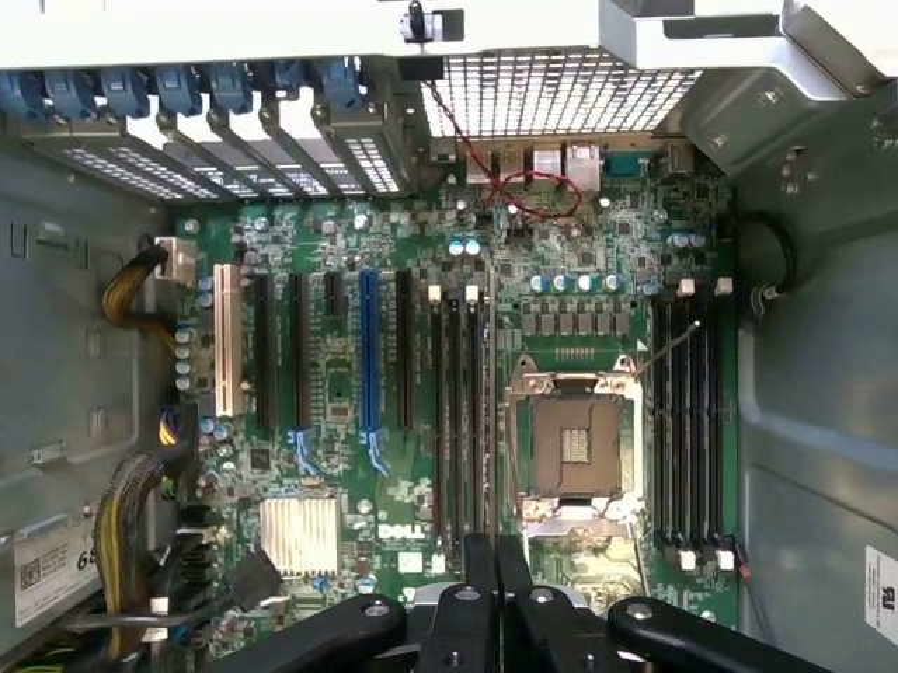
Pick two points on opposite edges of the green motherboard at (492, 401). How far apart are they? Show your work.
Real size: about 30.5 cm
Edges: (201, 419), (735, 387)
Size in the image = sqrt((735 - 201)^2 + (419 - 387)^2) = 535 px
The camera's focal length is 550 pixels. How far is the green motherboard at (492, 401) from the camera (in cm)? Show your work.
Depth = focal length * real size / size in the image = 550 * 30.5 / 535 = 31.4 cm
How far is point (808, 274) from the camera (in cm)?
24.5
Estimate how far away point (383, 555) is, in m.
0.32
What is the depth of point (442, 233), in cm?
31.9
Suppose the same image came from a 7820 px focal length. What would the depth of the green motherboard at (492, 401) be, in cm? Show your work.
Depth = focal length * real size / size in the image = 7820 * 30.5 / 535 = 445.8 cm
